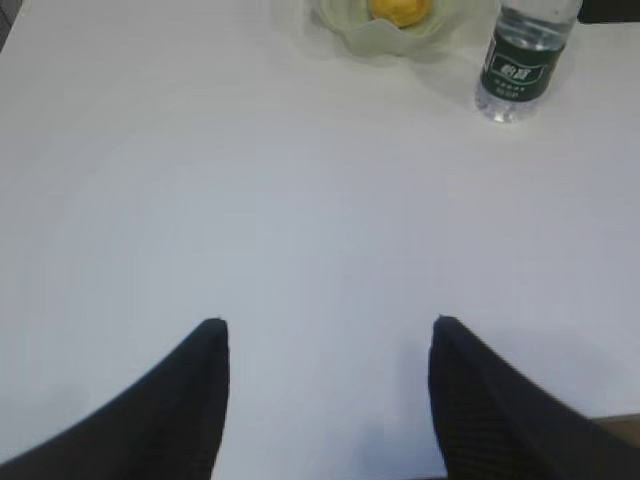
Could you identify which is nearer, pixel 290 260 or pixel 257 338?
pixel 257 338

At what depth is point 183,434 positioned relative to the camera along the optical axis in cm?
8.7

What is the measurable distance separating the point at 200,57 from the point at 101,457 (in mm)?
508

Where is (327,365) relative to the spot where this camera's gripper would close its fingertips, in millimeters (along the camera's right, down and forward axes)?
(3, 64, 214)

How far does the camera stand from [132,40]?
53.6 cm

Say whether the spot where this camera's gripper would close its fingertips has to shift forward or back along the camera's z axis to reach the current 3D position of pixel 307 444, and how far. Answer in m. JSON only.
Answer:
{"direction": "forward", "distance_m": 0.186}

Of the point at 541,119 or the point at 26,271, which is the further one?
the point at 541,119

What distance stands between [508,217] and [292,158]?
19.0 centimetres

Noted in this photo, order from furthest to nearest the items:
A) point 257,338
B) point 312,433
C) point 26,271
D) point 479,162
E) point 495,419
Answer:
point 479,162 → point 26,271 → point 257,338 → point 312,433 → point 495,419

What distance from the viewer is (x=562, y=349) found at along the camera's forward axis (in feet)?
1.113

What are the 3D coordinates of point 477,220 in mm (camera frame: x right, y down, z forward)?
(128, -3, 400)

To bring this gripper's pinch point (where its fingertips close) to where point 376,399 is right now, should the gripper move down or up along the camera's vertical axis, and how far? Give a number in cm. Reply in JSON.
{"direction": "down", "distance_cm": 8.3}

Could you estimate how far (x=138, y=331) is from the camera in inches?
13.77

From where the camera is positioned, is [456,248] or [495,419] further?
[456,248]

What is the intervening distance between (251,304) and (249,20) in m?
0.348

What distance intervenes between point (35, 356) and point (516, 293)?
13.46 inches

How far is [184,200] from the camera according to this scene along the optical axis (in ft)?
1.361

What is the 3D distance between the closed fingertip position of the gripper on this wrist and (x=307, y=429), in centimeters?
21.5

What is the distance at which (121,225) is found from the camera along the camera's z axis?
0.401 meters

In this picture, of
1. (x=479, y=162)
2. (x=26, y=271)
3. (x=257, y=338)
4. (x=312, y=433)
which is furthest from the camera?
(x=479, y=162)

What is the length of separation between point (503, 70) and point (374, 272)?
208 millimetres

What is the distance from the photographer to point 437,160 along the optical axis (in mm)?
437

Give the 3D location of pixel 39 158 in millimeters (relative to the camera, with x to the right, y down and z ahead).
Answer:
(-250, -58, 442)

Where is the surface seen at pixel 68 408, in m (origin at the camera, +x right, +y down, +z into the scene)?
(-0.162, 0.119, 0.320)

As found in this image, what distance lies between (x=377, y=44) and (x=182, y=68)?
0.202 metres

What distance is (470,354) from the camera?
0.097m

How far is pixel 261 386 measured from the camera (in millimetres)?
327
